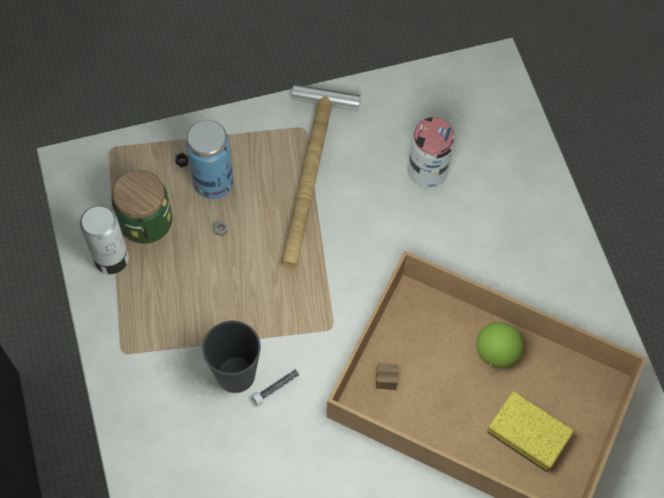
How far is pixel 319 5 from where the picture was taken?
316.2 centimetres

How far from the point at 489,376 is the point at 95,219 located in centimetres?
61.7

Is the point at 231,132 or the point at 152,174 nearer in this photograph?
the point at 152,174

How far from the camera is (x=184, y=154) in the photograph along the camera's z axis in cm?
188.1

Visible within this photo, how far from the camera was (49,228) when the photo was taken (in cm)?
286.3

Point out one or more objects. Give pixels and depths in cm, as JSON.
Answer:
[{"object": "sponge", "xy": [529, 431], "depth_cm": 167.3}, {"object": "cup", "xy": [232, 354], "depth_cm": 173.3}]

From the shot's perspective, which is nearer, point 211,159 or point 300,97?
point 211,159

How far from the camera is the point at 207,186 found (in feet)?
5.95

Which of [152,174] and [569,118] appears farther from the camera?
[569,118]

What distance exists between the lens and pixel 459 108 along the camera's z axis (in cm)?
194.0

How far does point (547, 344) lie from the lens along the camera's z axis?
1.76 meters

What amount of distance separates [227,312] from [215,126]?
27.9cm

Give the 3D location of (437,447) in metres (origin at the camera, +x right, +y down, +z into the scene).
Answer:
(0.152, 0.285, 1.690)

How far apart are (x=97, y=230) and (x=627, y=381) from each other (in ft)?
2.63

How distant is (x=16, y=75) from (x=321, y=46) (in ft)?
2.61

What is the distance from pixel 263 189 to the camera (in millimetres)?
1868

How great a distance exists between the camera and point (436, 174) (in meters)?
1.83

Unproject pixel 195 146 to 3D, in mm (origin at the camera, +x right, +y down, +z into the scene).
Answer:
(-201, -151, 1734)
